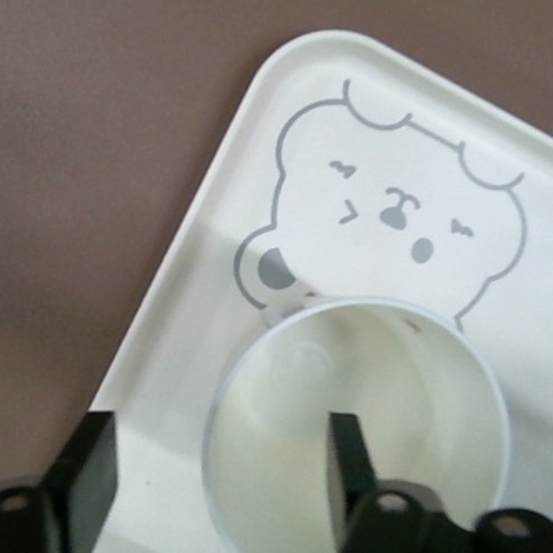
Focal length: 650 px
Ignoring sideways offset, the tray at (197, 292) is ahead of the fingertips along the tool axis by 6.8 centimetres.
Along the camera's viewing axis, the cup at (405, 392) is 22.8 centimetres out.
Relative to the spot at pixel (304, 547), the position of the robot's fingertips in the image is higher.
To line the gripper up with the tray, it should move 1.2 centimetres to the left and 3.2 centimetres up.
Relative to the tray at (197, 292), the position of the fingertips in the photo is lower.
